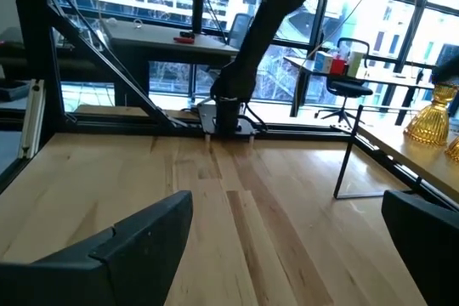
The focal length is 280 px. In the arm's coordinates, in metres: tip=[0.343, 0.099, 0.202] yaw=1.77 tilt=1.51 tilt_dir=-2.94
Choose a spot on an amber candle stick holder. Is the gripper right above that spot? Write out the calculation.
Amber candle stick holder: at (427, 130)
Where the gripper would land: below the image
Error right in the image ≈ 0.251 m
Error up in the image ≈ 0.326 m
Image right, in the arm's axes = (cos(yaw), sin(yaw)) = (cos(1.77), sin(1.77)) = (-0.198, 0.980)
Image up, in the arm's axes = (-sin(yaw), cos(yaw)) = (-0.980, -0.198)
Move = error right × image right + error up × image up = 0.251 × (-0.198, 0.980) + 0.326 × (-0.980, -0.198) = (-0.369, 0.181) m
Target = tip + move = (0.343, 0.099) + (-0.369, 0.181) = (-0.026, 0.280) m
Length of the move = √((-0.369)² + 0.181²) = 0.411 m
Lined up (within 0.02 m)? 0.411 ≥ 0.02, so no
